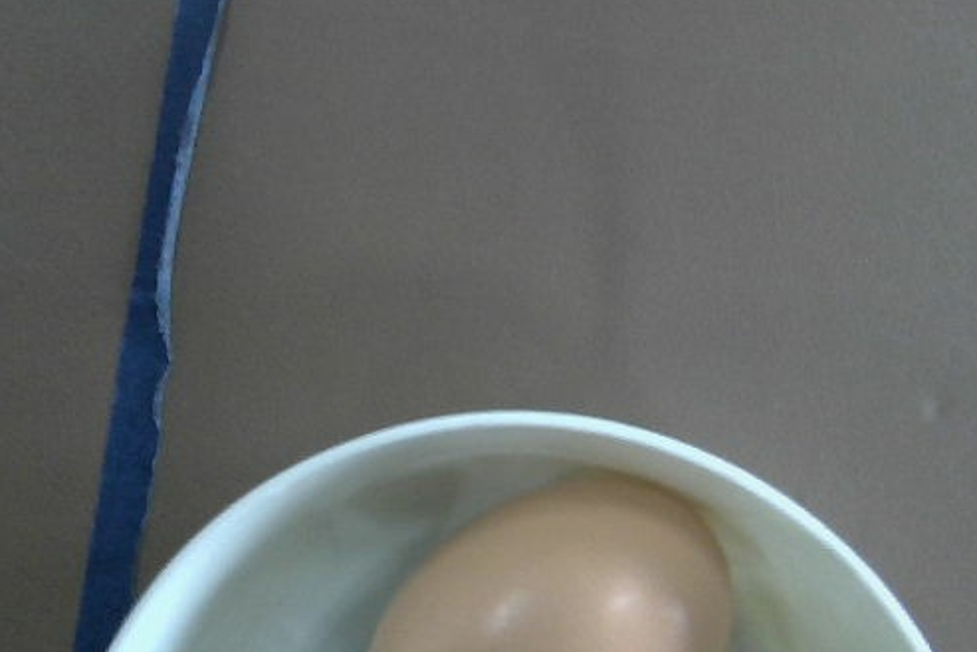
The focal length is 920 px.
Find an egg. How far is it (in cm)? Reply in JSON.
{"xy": [551, 643], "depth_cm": 13.6}
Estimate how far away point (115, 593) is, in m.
0.172
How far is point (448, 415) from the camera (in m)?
0.170
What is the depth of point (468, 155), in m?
0.172
